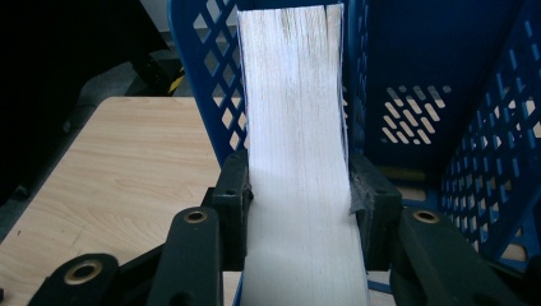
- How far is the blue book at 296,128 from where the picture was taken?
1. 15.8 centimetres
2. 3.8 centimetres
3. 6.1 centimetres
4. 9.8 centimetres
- 4
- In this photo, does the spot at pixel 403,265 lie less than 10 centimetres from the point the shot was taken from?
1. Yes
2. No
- 1
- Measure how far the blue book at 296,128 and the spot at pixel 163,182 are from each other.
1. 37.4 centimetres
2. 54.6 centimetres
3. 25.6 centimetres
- 1
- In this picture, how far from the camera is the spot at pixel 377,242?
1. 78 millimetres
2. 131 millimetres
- 1
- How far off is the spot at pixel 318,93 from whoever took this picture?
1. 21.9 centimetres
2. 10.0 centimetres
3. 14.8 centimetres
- 2
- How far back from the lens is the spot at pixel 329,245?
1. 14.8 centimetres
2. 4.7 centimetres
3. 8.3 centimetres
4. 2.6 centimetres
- 3
